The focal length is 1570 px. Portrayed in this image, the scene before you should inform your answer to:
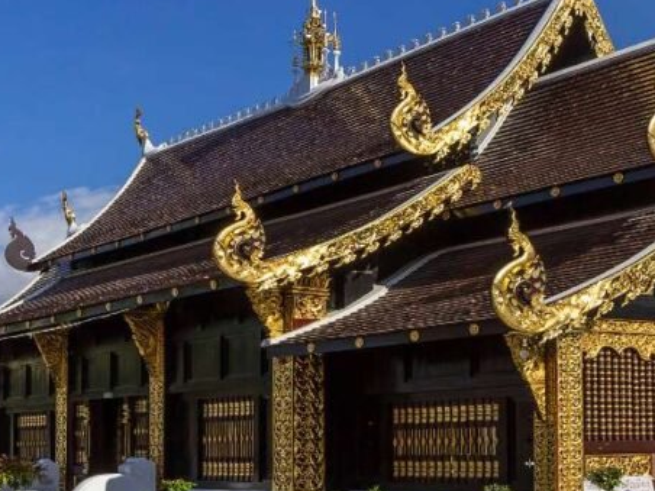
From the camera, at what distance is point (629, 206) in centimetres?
1627

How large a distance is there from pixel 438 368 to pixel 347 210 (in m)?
3.11

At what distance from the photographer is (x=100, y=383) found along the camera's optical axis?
2227 cm

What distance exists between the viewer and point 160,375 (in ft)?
65.9

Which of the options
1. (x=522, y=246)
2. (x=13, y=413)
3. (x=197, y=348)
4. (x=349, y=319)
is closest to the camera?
(x=522, y=246)

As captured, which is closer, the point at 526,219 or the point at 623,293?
the point at 623,293

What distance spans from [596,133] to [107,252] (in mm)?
10034

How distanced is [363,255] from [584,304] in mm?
3689

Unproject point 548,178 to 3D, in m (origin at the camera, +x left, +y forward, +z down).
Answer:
(-2.36, 16.68, -0.71)

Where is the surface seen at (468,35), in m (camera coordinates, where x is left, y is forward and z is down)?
(-1.86, 20.54, -2.76)

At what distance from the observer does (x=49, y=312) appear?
71.2 feet

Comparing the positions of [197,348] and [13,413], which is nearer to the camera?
[197,348]

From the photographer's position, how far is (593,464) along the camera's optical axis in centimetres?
1496

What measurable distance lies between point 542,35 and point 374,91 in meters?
3.24

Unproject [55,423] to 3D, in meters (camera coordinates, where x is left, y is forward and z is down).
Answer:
(3.96, 23.15, 2.60)

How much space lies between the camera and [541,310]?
13.7m

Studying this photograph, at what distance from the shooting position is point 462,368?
1603cm

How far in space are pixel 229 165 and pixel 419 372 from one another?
25.4 feet

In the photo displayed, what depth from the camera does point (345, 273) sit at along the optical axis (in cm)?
1798

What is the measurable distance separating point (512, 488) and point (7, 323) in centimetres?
991

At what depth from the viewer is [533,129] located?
18.4m

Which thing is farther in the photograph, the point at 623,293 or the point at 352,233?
the point at 352,233

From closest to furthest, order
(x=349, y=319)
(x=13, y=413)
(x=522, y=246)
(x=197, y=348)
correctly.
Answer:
(x=522, y=246) → (x=349, y=319) → (x=197, y=348) → (x=13, y=413)
